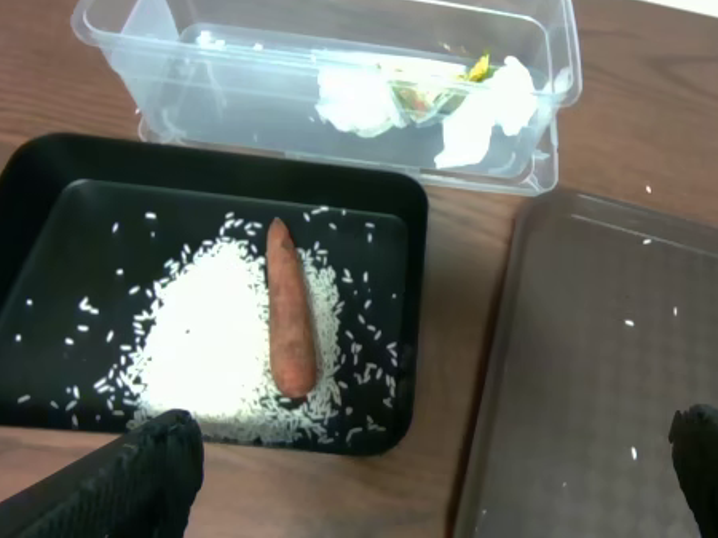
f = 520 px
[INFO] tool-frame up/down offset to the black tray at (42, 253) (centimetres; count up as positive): -7.8
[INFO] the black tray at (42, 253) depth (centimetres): 33.9
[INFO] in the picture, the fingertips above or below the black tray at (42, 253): below
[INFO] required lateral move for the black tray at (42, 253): left
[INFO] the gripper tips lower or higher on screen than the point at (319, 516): higher
